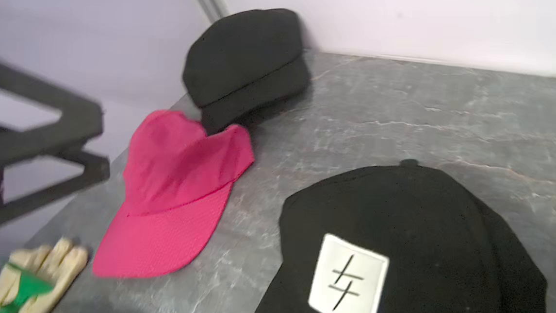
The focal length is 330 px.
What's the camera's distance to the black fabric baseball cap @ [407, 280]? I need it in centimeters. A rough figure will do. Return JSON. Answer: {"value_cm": 19}
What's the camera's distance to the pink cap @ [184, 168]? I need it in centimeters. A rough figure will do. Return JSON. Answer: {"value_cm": 37}
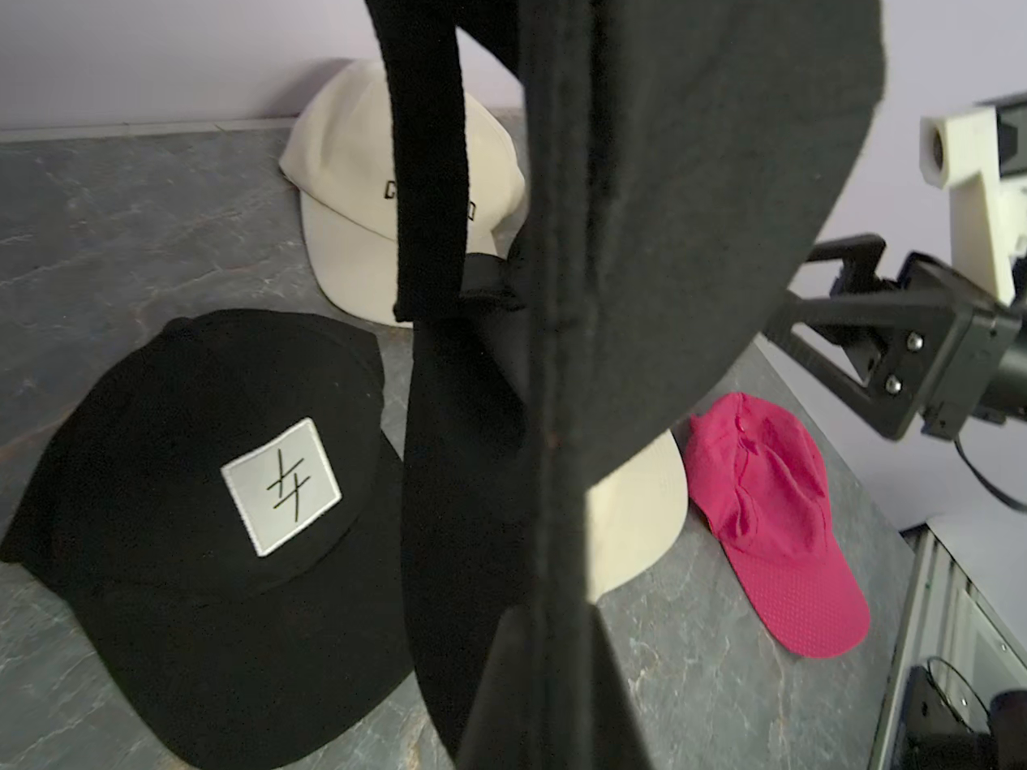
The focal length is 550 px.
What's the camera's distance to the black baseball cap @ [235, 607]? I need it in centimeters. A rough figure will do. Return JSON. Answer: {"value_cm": 27}
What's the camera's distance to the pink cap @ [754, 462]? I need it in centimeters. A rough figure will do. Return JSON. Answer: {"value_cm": 54}
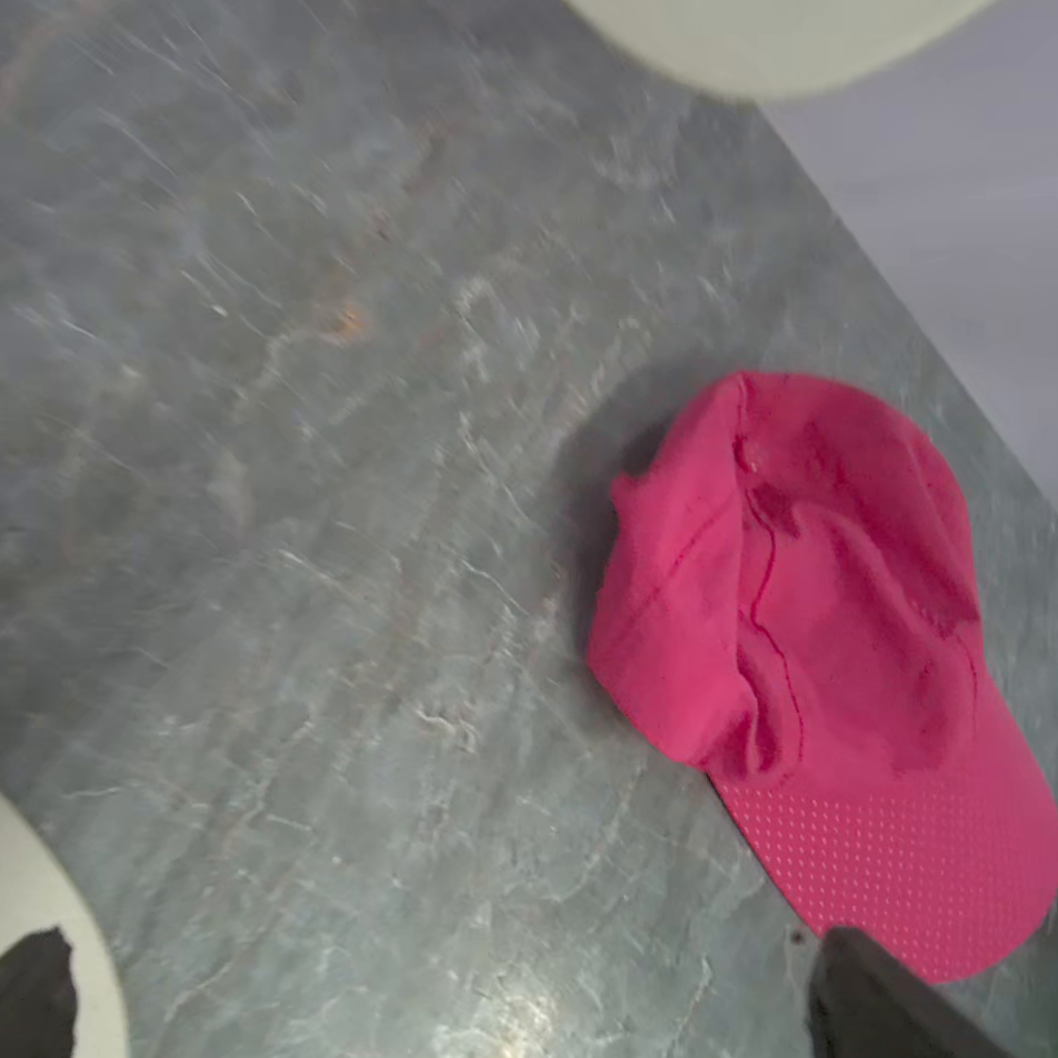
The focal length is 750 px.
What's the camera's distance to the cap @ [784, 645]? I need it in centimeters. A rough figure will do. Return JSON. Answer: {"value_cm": 29}
